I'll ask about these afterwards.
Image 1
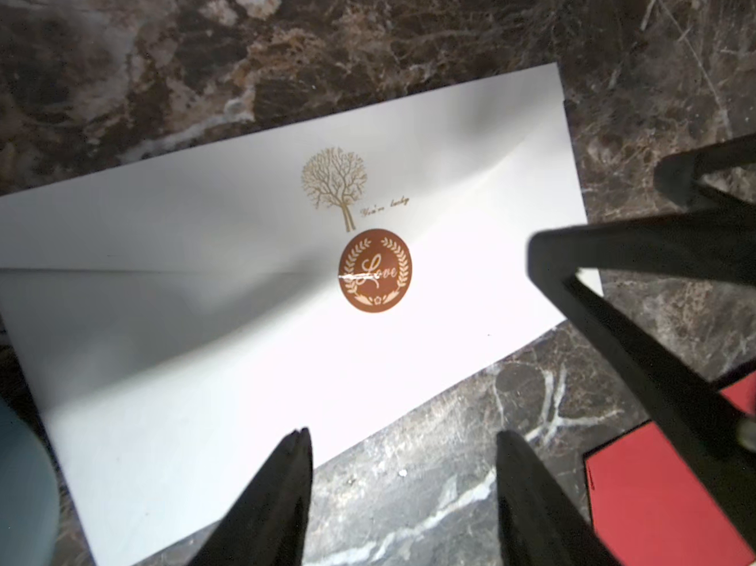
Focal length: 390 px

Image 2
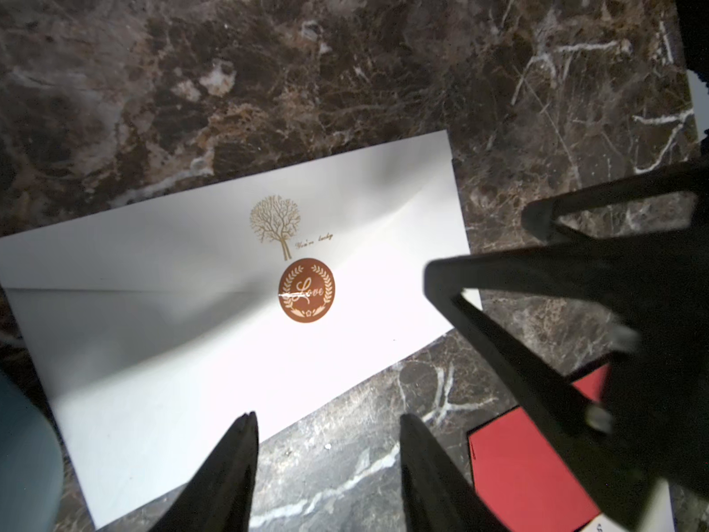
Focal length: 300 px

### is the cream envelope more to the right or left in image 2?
left

